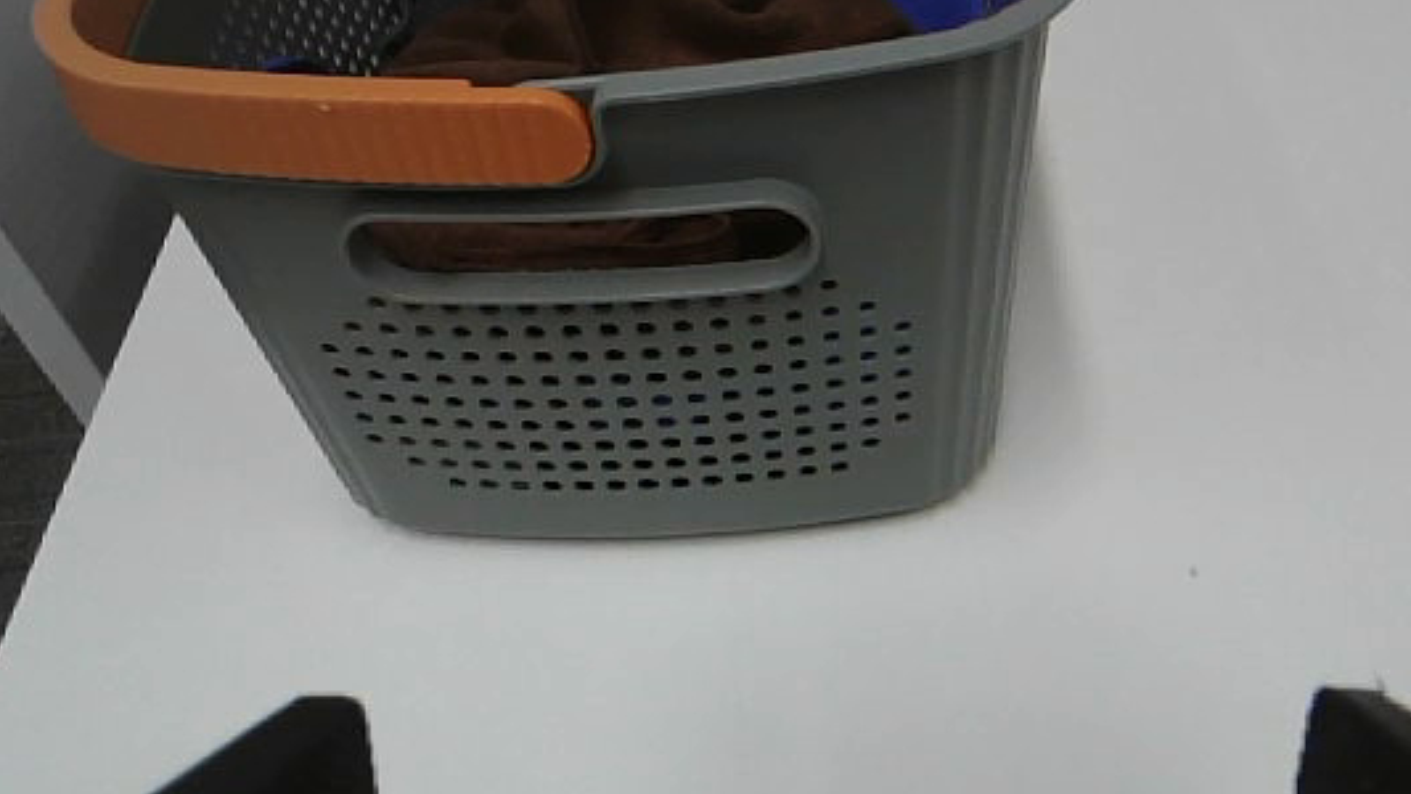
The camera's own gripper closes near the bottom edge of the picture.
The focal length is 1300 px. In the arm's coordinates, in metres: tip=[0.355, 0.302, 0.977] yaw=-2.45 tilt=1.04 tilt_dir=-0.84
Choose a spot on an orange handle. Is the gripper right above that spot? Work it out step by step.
Orange handle: at (311, 128)
Where the gripper would land: below the picture
Offset right in the picture: about -0.122 m
Offset up in the picture: about 0.192 m
Picture right, in the arm's axes = (cos(yaw), sin(yaw)) = (cos(-2.45), sin(-2.45)) = (-0.770, -0.638)
Picture up, in the arm's axes = (-sin(yaw), cos(yaw)) = (0.638, -0.770)
Move = offset right * picture right + offset up * picture up = -0.122 * (-0.770, -0.638) + 0.192 * (0.638, -0.770) = (0.216, -0.070) m
New position = tip + move = (0.355, 0.302) + (0.216, -0.070) = (0.571, 0.232) m
Length of the move = sqrt(0.216^2 + (-0.070)^2) = 0.227 m
Lined up (within 0.02 m)? 0.227 >= 0.02, so no
